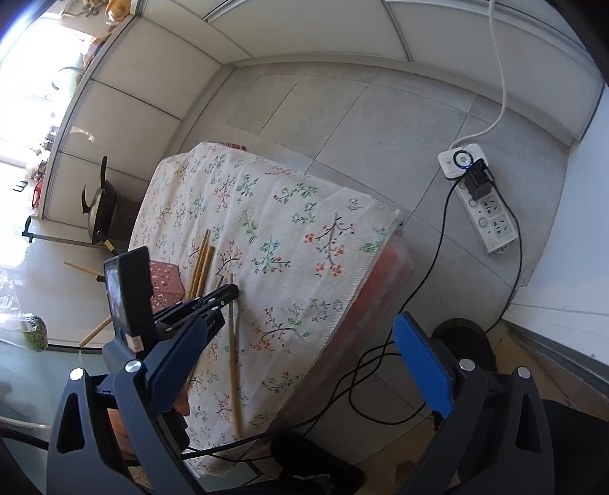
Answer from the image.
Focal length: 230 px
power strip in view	true
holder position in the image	165,284
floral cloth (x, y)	305,236
